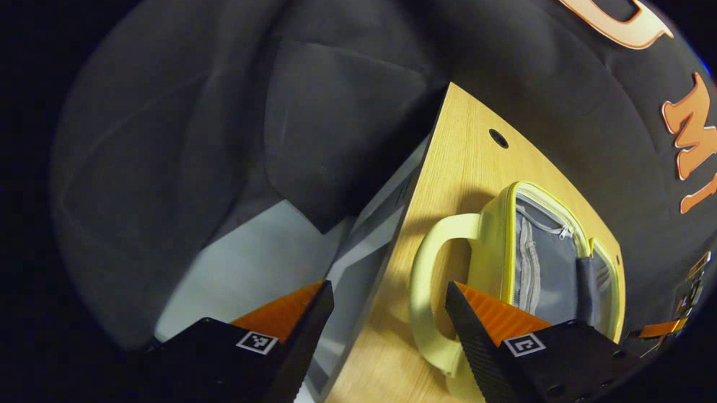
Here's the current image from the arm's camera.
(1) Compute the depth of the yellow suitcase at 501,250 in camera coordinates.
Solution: Approximately 146 mm.
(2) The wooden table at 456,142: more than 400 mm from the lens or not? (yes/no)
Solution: No.
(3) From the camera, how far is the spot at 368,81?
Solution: Approximately 473 mm.
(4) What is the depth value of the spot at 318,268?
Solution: Approximately 1003 mm.
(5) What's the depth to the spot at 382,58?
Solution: Approximately 422 mm.
